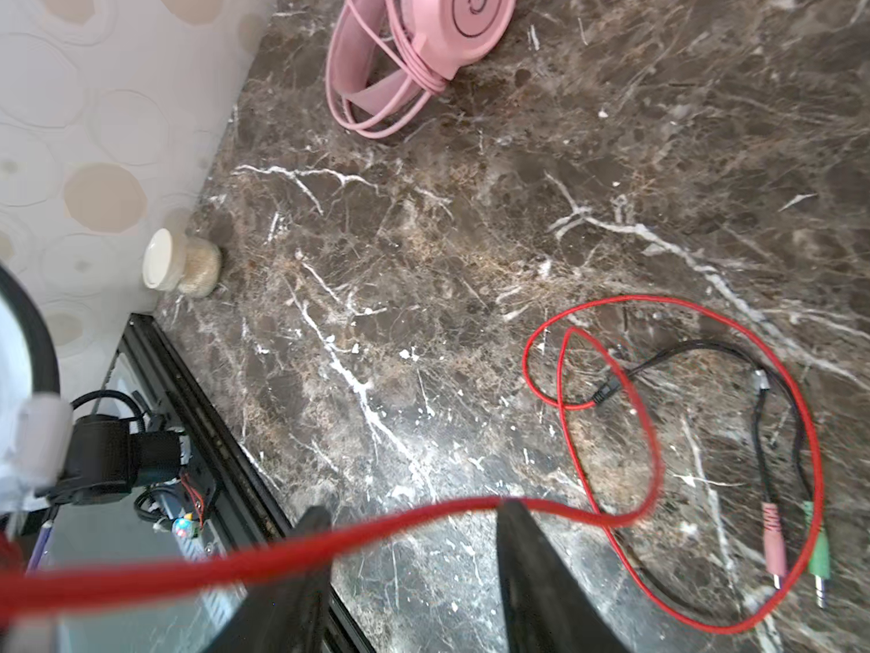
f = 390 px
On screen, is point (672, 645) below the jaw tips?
Yes

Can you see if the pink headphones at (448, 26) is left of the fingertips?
No

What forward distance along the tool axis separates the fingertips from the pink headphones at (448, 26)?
About 32.9 cm

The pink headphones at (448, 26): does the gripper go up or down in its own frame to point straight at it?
Up

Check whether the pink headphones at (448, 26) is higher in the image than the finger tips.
Yes

